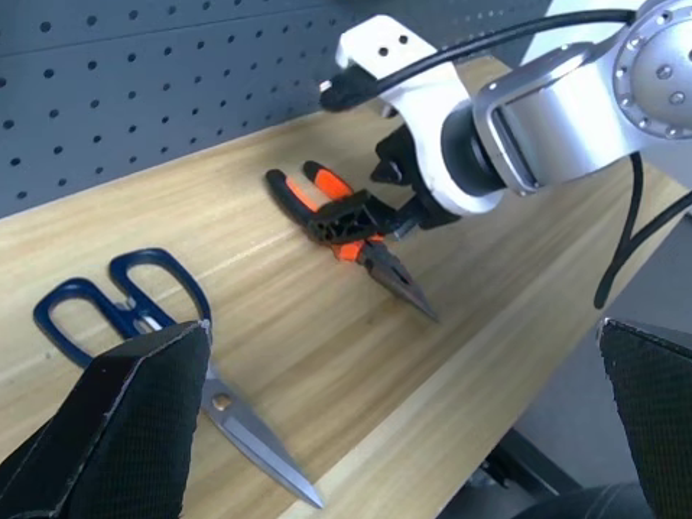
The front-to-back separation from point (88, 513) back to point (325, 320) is 28.3 cm.
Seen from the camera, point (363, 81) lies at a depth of 30.0 cm.
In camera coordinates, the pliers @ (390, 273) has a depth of 37.4 cm.
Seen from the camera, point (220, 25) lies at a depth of 37.4 cm.
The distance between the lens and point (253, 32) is 40.0 cm.
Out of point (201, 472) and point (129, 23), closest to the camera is point (201, 472).
